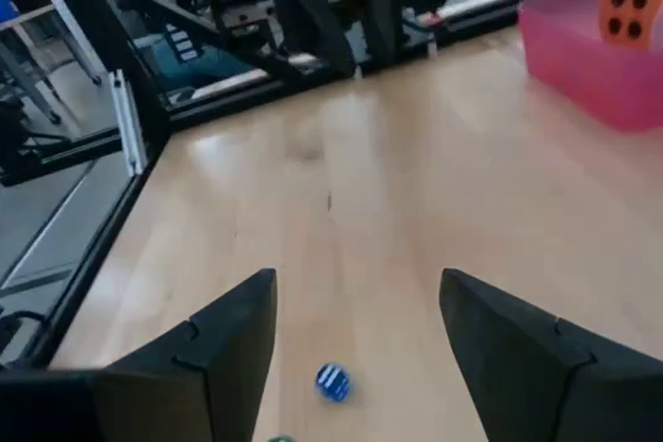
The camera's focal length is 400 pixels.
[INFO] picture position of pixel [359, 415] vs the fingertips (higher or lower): lower
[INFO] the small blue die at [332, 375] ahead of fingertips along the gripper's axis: 70 millimetres
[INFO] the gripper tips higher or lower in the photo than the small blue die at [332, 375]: higher
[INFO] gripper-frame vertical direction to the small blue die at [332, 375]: down
